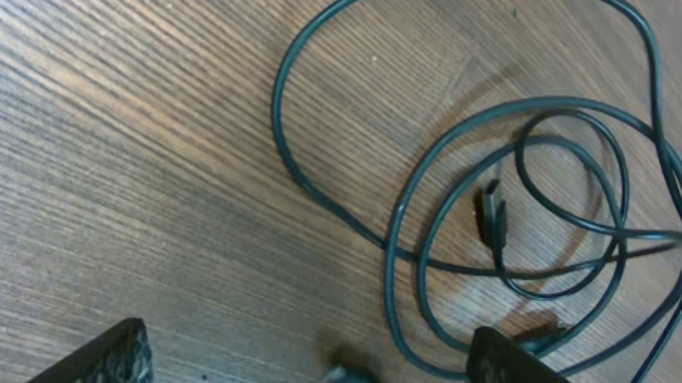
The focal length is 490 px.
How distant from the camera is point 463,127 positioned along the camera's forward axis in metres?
0.21

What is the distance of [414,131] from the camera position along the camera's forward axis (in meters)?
0.20

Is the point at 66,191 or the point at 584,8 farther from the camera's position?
the point at 584,8

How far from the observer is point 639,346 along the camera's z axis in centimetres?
33.0

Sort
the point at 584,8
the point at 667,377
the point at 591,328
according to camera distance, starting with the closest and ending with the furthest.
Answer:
the point at 584,8 < the point at 591,328 < the point at 667,377

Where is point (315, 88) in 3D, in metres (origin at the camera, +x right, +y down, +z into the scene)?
(-0.009, -0.036, 0.170)

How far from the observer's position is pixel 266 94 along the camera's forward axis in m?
0.16

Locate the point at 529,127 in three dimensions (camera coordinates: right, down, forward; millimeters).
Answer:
(86, -30, 226)

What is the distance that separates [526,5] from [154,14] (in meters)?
0.15

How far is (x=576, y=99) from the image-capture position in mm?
237

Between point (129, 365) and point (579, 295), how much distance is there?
0.865 ft

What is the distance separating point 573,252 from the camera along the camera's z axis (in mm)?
269

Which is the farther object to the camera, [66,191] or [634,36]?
[634,36]

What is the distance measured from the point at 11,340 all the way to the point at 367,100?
0.463ft

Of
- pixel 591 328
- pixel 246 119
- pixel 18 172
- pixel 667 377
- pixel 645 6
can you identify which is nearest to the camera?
pixel 18 172

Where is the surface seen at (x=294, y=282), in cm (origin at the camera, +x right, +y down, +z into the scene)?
(-1.8, 3.5, 18.6)

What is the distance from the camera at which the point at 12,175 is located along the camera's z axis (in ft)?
0.43

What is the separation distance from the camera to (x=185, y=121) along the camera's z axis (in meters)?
0.15

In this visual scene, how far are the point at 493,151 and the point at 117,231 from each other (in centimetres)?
15.9

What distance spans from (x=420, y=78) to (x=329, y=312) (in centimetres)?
10.0

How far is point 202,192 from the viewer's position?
0.16 m

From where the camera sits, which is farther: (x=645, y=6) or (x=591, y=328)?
(x=591, y=328)

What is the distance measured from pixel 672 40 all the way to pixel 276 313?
0.834 feet
